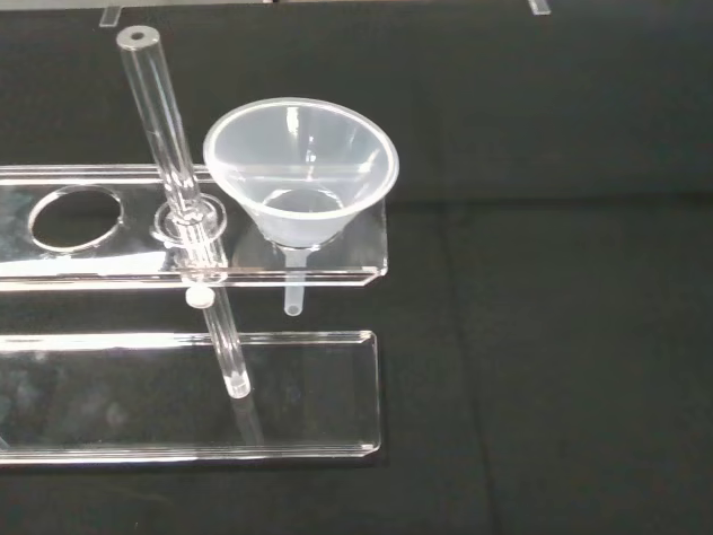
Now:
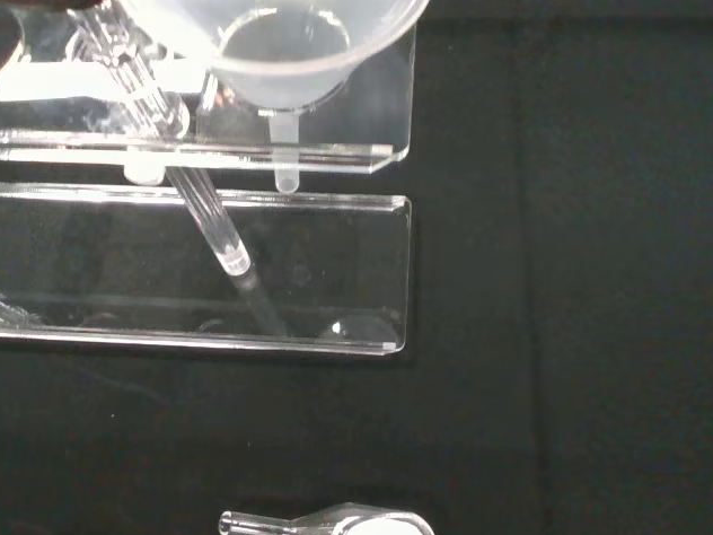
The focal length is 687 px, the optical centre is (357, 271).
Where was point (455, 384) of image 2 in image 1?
[422, 476]
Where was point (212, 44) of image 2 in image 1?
[254, 209]
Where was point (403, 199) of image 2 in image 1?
[369, 333]
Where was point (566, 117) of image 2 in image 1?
[488, 270]
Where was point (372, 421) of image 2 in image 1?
[357, 511]
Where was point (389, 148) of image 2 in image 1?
[375, 268]
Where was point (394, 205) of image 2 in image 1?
[362, 338]
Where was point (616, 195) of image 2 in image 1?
[531, 325]
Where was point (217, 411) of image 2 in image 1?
[226, 511]
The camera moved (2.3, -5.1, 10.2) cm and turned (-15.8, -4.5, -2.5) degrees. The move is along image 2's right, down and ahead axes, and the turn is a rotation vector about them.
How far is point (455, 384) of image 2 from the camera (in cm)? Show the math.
In image 1: (422, 476)
Lens distortion: small
Without the rotation = (422, 476) rotated by (15.8, 4.5, 2.5) degrees = (469, 285)
Disparity in y = 285 - 384 = -99 px
Pixels from centre = 285 - 271 = 14 px
Depth = (focal length * move down - pixels from centre * move ahead) / disparity = (687 * (-5.1) - 14 * 10.2) / (-99) = (-3503.7 - 142.8) / (-99) = -3646.5 / (-99) = 36.8 cm
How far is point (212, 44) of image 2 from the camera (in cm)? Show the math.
In image 1: (254, 209)
Lens distortion: small
Without the rotation = (254, 209) rotated by (15.8, 4.5, 2.5) degrees = (311, 6)
Disparity in x = 311 - 212 = 99 px
Pixels from centre = 311 - 357 = -46 px
Depth = (focal length * move right - pixels from centre * move ahead) / disparity = (687 * 2.3 - (-46) * 10.2) / 99 = (1580.1 - (-469.2)) / 99 = 2049.3 / 99 = 20.7 cm
